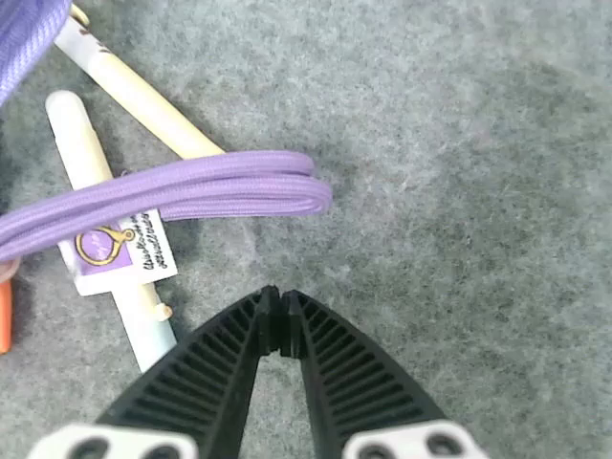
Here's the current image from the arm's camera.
How far is the pale pen near column 92, row 163 from the yellow pen near column 143, row 99? Use millimeters. Leave out the unit.
Answer: 28
Where along the depth axis is the strap near column 173, row 196, counting from the camera? Use millimeters. Leave out the unit.
Answer: 125
Find the depth of the pale pen near column 92, row 163. Use millimeters. Leave out the unit.
Answer: 146
Quick check: how far is pixel column 175, row 382 from the strap near column 173, row 196? Use millimeters. Leave out the unit.
Answer: 56
How far from the camera would you say the yellow pen near column 143, row 99 is? Use millimeters. Leave out the unit.
Answer: 150
How much distance separates the camera from pixel column 159, row 327? Use millimeters. Leave out the unit.
Answer: 138
